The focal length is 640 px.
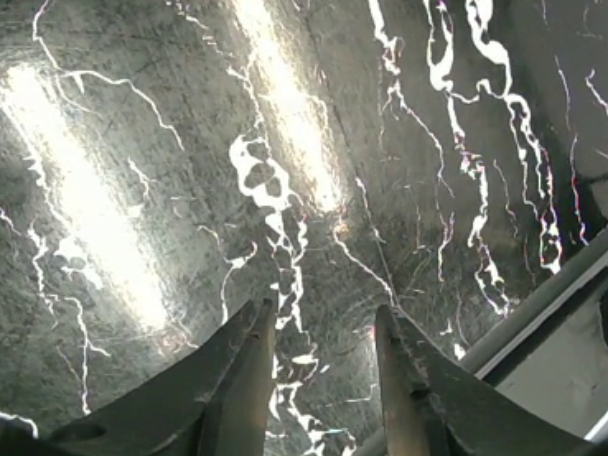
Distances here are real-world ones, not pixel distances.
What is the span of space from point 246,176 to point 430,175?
0.395ft

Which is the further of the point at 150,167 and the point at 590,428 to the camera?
the point at 590,428

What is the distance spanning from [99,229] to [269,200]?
3.23 inches

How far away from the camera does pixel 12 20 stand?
0.789 feet

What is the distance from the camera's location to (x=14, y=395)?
266mm

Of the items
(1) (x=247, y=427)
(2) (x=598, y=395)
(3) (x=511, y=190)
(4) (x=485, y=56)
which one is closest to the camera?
(1) (x=247, y=427)

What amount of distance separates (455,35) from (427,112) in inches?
1.86

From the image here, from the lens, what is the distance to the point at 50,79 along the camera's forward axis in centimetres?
25.1

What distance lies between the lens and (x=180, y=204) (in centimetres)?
29.0

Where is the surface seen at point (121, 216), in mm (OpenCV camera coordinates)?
(-78, -5, 277)

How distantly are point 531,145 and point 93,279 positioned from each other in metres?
0.29

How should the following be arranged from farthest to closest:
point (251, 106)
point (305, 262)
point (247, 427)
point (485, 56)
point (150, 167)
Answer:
point (485, 56), point (305, 262), point (251, 106), point (150, 167), point (247, 427)

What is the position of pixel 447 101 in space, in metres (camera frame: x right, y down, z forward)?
(0.083, -0.073, 0.368)

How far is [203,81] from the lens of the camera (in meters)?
0.28

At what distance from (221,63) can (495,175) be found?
199 millimetres

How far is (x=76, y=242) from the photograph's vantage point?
0.27m

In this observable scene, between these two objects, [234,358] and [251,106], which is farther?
[251,106]

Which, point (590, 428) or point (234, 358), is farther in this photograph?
point (590, 428)

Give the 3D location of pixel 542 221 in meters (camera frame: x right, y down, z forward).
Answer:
(0.166, -0.005, 0.440)

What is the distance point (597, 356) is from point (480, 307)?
0.518ft

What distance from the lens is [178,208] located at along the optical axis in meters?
0.29

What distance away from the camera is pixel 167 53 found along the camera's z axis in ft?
0.90

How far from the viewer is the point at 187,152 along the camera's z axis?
28.8cm
